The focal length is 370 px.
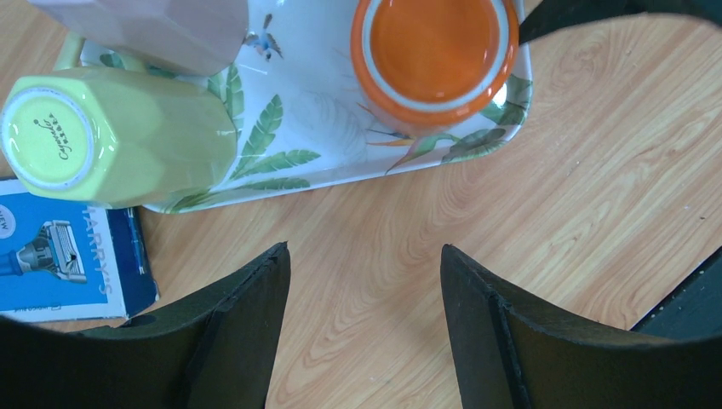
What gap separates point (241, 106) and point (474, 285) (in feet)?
0.76

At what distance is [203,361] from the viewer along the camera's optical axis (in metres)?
0.07

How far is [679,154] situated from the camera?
0.842 ft

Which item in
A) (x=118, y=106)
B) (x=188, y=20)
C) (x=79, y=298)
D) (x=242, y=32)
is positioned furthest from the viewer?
(x=79, y=298)

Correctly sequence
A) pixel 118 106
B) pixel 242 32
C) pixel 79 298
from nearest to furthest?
pixel 118 106 < pixel 242 32 < pixel 79 298

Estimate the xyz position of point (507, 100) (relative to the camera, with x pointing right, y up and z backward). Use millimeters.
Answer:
(98, 75, -257)

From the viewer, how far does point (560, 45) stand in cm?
25.3

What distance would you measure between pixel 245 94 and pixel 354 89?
0.266ft

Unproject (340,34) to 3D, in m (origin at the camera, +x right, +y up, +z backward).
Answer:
(-0.019, 0.123, -0.259)

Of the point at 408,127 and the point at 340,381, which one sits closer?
the point at 408,127

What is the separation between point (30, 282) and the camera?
0.28 m

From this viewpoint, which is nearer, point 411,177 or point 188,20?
point 188,20

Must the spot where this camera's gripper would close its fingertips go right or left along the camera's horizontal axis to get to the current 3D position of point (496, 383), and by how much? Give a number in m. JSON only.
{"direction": "right", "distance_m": 0.032}

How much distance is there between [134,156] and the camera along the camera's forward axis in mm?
183

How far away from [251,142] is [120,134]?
108 mm

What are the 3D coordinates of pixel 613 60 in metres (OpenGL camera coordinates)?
(0.170, 0.102, -0.252)

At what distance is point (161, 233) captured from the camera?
0.981 feet

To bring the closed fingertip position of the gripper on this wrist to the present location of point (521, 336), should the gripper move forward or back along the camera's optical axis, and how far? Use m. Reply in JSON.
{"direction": "back", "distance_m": 0.075}

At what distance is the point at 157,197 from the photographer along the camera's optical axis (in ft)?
0.73

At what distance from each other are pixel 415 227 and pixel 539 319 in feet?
0.67

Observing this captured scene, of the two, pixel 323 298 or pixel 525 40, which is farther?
pixel 323 298

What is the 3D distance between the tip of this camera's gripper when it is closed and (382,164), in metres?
0.13

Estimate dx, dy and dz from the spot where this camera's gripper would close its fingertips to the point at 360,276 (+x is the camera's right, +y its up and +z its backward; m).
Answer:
(-0.004, -0.036, -0.141)

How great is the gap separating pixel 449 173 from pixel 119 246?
0.824 feet

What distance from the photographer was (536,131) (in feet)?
0.86

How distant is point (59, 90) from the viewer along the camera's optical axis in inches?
6.59

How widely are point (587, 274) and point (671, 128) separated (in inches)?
4.65
